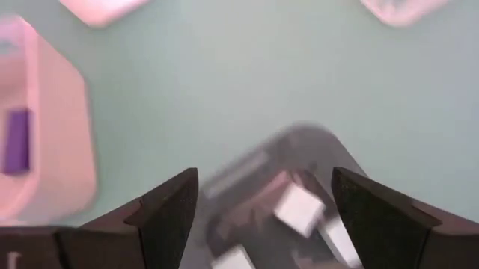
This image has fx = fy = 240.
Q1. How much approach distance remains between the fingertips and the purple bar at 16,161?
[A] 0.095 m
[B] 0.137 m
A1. [B] 0.137 m

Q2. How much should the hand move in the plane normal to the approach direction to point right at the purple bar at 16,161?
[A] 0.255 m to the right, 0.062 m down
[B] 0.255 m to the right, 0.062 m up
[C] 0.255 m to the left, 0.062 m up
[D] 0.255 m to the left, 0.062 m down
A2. [D] 0.255 m to the left, 0.062 m down

